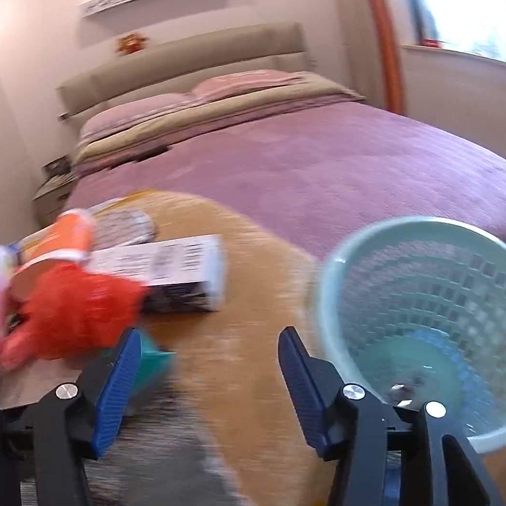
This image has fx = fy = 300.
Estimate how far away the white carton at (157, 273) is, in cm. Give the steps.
Actual size ≈ 6.2 cm
Opposite edges: (153, 242), (162, 311)
Size in pixels = sqrt((162 - 153)^2 + (311 - 242)^2) = 70 px
Distance = focal length * actual size / size in pixels = 300 * 6.2 / 70 = 26.6 cm
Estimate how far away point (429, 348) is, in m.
0.341
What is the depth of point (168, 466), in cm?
15.0
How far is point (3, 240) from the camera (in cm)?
152.0
